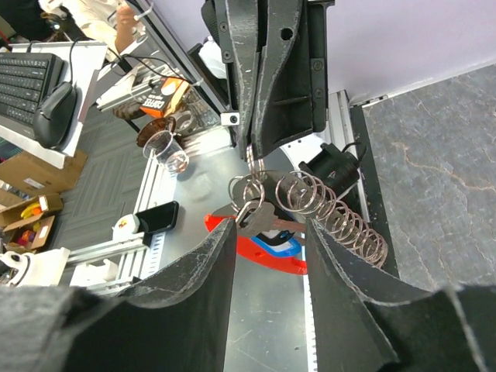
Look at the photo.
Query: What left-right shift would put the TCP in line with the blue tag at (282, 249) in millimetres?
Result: Right 7 mm
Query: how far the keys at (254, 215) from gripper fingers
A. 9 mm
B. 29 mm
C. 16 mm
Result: B
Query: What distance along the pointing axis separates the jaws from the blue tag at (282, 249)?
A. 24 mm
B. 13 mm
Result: A
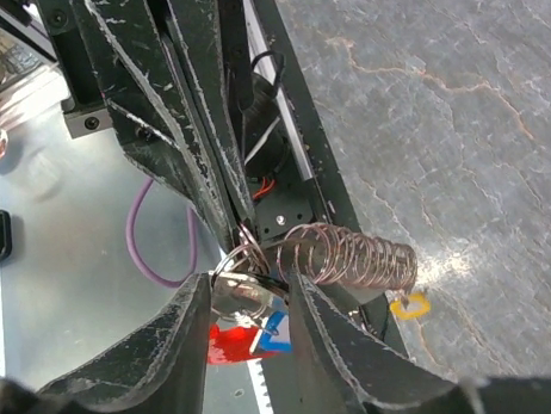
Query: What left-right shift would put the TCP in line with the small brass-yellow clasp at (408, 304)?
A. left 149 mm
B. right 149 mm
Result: B
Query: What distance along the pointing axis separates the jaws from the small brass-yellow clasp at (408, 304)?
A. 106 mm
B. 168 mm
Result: B
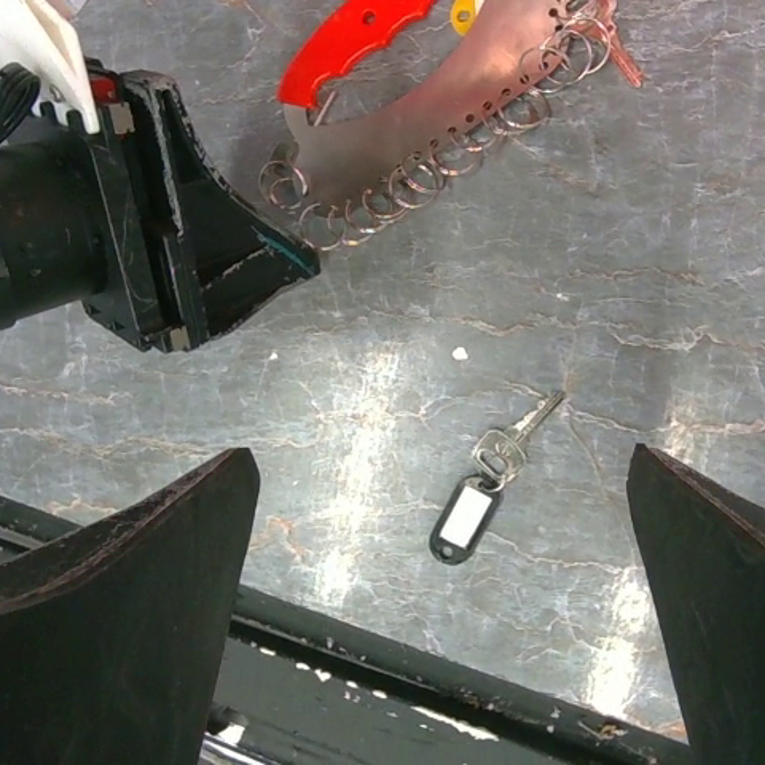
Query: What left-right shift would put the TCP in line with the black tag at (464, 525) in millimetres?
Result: Right 10 mm
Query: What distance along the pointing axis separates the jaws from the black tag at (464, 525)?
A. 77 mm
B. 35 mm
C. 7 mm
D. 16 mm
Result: A
